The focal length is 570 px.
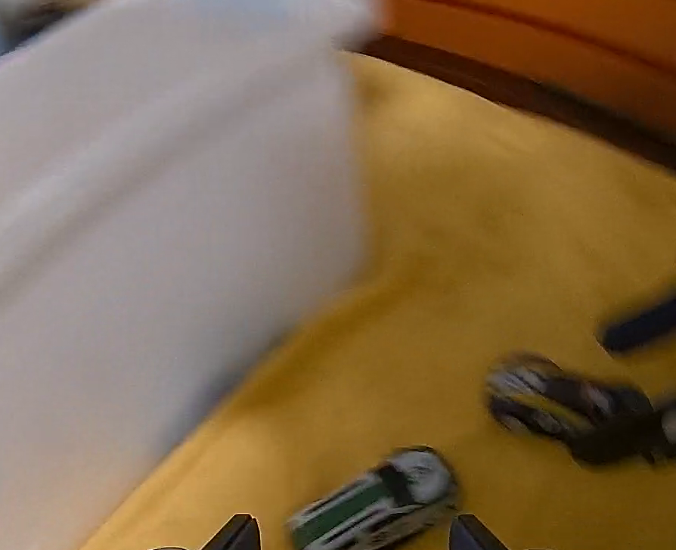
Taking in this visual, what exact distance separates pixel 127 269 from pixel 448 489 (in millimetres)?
124

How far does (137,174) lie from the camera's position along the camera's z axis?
14.6 cm

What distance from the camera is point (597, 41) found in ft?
1.135

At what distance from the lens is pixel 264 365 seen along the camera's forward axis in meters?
0.229

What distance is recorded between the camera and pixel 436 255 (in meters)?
0.261

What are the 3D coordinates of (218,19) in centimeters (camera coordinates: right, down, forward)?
(-5.6, -12.4, 24.6)

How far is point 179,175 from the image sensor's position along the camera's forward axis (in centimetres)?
15.9

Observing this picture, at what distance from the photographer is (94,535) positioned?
0.188 metres

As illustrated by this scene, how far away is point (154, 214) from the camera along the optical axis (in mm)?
158

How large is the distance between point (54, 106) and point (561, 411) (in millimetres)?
275

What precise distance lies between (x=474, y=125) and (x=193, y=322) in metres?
0.214

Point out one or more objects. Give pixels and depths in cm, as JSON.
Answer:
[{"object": "orange box", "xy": [544, 14], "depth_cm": 36.9}, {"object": "white-and-green toy car", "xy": [376, 512], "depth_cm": 17.1}, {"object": "white plastic bin", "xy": [51, 279], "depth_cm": 13.8}, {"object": "black toy car", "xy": [566, 399], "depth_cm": 18.7}]

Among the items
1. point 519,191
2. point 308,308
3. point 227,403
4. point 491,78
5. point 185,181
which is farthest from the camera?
point 491,78

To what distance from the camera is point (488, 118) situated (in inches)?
12.94

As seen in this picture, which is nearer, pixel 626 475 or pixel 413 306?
pixel 626 475

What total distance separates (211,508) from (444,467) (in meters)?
0.089

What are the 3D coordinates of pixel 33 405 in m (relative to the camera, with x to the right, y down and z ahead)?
(-0.091, 0.034, 0.148)

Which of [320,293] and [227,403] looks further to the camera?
[320,293]
